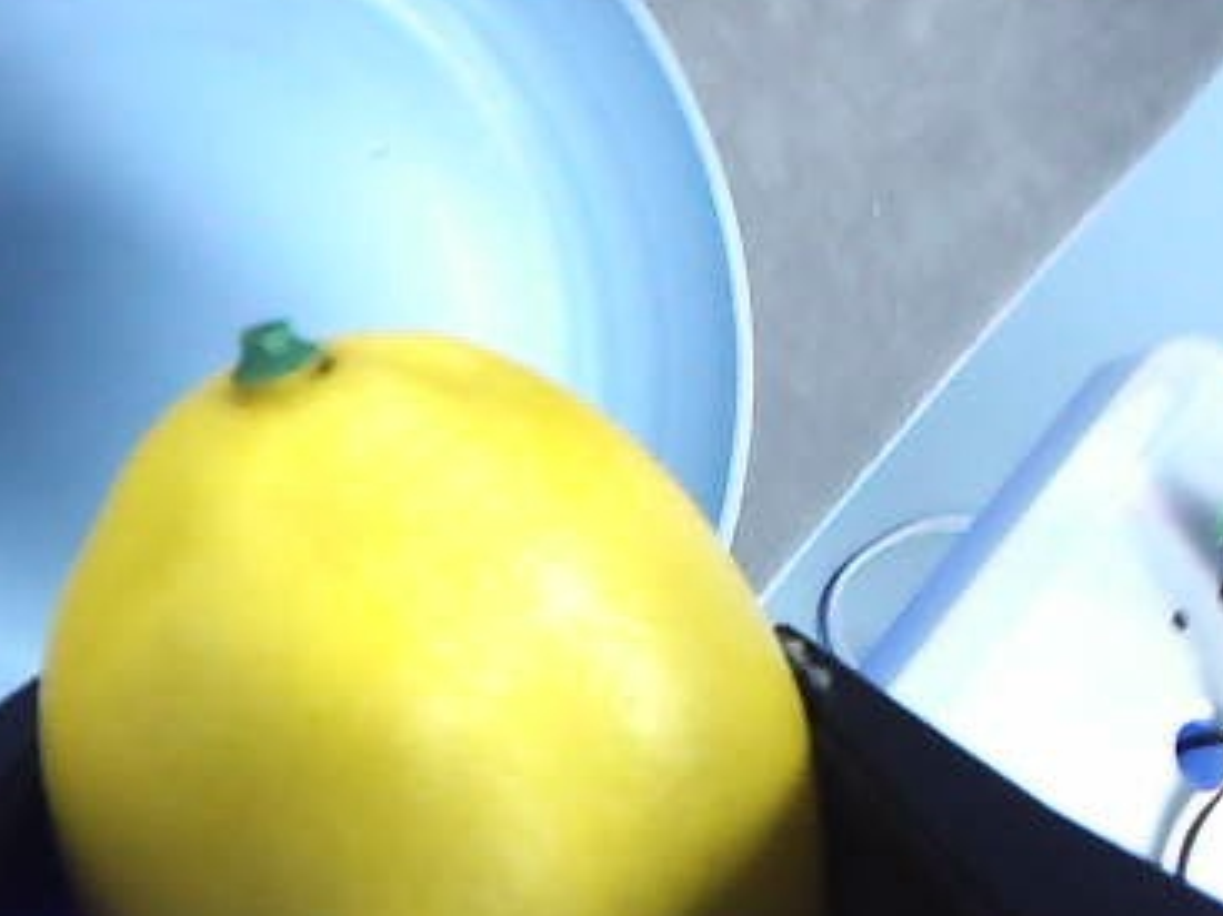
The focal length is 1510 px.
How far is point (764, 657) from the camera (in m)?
0.114
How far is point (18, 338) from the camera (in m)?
0.275
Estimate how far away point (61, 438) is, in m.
0.274
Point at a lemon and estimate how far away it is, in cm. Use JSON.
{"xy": [428, 734], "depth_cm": 9.7}
